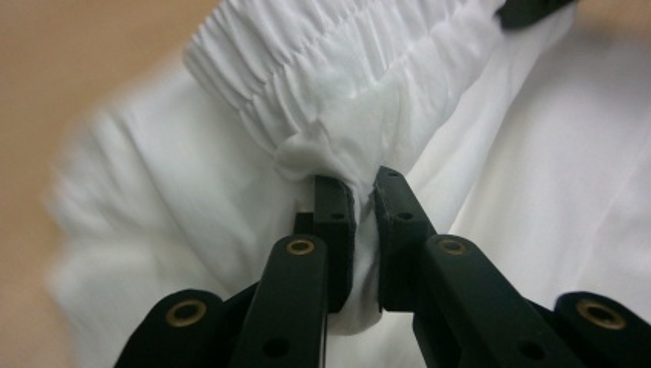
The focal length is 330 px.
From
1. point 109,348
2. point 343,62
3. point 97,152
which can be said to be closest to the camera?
point 343,62

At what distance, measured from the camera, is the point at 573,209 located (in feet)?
0.593

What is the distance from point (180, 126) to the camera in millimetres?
179

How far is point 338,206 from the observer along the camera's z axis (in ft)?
0.282

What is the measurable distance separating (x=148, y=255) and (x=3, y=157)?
0.285 feet

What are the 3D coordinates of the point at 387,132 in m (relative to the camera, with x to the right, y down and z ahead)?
(0.020, -0.017, 0.108)

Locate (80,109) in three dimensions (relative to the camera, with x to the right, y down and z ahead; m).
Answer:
(-0.130, -0.040, 0.175)

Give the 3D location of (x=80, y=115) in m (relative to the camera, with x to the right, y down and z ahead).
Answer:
(-0.128, -0.036, 0.173)

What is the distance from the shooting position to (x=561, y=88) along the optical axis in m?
0.211

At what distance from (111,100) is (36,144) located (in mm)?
41

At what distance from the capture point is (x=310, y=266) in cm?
6.7

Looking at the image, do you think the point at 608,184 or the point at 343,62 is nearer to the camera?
the point at 343,62

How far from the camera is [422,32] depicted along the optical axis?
0.120m

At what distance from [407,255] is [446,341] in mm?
21

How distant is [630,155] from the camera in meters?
0.194

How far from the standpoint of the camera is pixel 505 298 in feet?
0.185

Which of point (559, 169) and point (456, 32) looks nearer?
point (456, 32)

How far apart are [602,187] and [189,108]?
23.6 cm

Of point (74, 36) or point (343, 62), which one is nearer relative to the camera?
point (343, 62)

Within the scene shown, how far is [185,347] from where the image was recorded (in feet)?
0.165

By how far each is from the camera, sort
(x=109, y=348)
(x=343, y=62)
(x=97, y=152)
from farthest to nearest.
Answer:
(x=97, y=152) > (x=109, y=348) > (x=343, y=62)

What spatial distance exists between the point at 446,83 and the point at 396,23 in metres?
0.029

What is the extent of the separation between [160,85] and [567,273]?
238 mm
